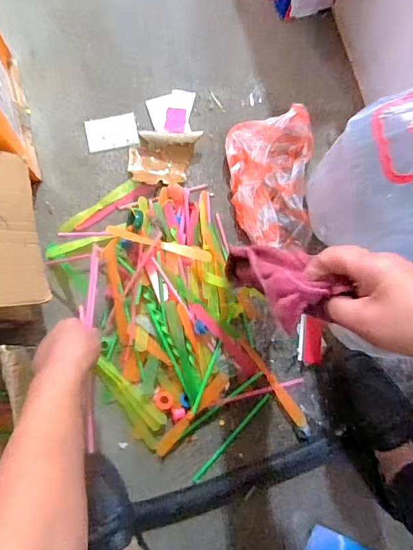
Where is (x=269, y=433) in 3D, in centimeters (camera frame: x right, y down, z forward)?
(9.1, 23.2, 65.4)

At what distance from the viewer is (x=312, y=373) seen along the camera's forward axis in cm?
66.5

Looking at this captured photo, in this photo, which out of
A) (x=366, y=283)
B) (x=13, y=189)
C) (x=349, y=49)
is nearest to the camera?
(x=366, y=283)

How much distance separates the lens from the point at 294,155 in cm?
71.1

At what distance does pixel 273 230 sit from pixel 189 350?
9.28 inches

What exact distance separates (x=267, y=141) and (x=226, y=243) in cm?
17.9

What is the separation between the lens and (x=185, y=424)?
2.098ft

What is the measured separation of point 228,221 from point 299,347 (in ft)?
0.757

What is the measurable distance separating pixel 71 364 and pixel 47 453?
94 millimetres

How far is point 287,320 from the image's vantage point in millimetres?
360

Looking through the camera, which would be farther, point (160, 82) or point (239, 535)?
point (160, 82)

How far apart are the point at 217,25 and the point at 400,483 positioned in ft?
2.516

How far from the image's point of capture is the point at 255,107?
2.405 ft

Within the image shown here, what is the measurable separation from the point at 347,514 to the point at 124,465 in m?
0.326

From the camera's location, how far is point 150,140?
2.295 feet

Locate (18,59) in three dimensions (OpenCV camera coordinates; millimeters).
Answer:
(-349, -399, 713)

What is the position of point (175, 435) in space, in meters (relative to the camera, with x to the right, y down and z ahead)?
(-0.050, 0.236, 0.642)

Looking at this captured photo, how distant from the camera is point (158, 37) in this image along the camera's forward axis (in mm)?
731

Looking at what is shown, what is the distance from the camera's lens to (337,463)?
2.097 ft

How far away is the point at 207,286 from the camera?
0.656 m

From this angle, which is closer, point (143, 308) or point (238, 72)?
point (143, 308)

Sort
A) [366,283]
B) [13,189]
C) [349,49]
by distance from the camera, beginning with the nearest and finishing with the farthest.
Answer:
[366,283] < [13,189] < [349,49]
